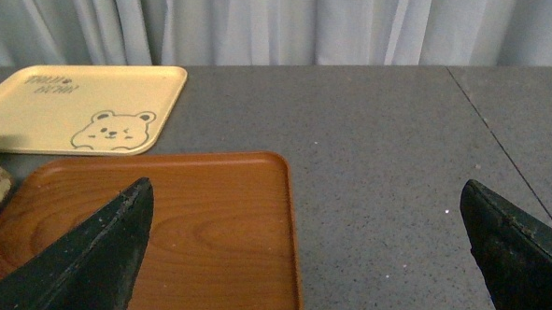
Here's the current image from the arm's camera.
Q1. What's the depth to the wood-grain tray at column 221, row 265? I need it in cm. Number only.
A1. 35

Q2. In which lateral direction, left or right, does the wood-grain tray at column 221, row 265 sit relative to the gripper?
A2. left

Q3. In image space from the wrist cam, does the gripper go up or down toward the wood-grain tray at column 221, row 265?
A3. down

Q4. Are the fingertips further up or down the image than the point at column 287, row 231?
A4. up

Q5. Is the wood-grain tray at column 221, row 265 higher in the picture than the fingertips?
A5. no

